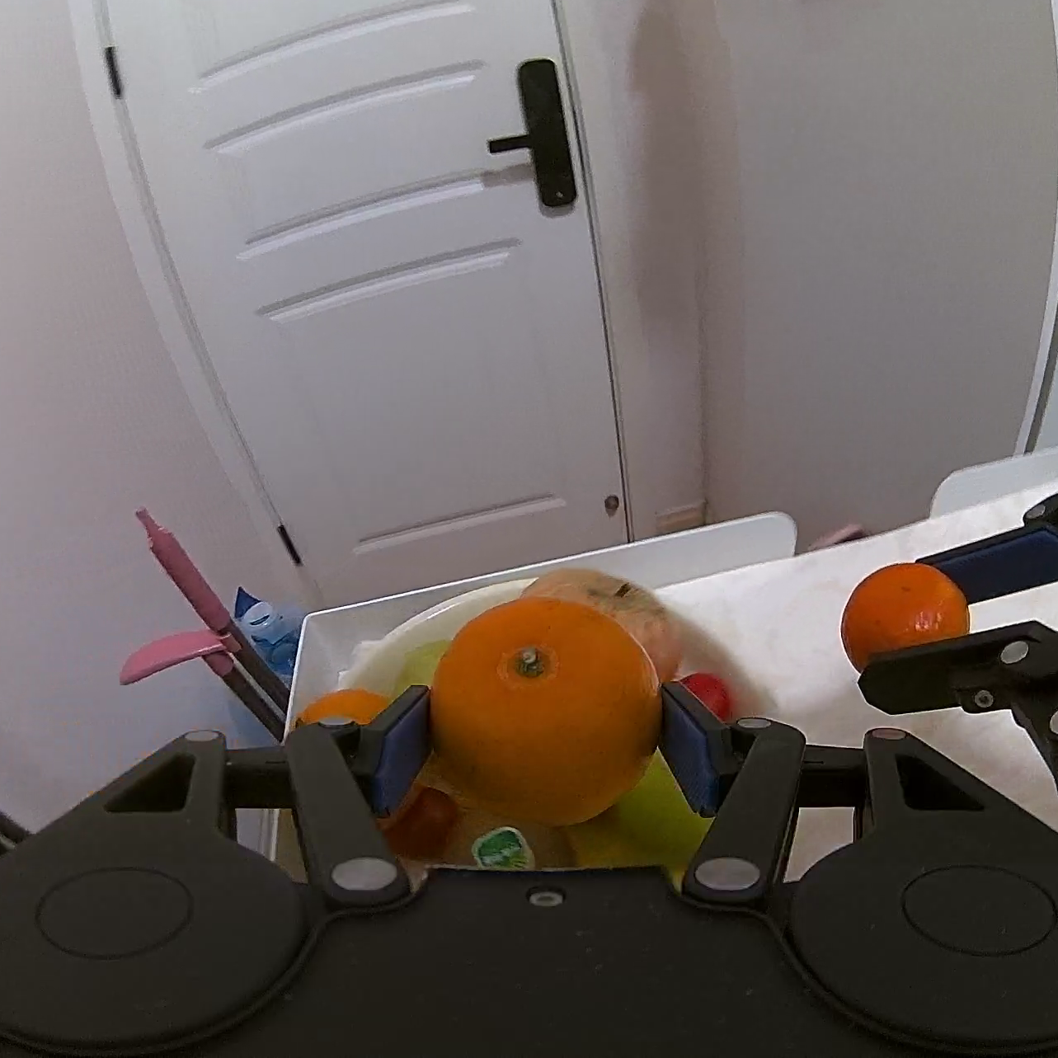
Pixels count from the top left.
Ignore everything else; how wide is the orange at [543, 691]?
About 5.1 cm

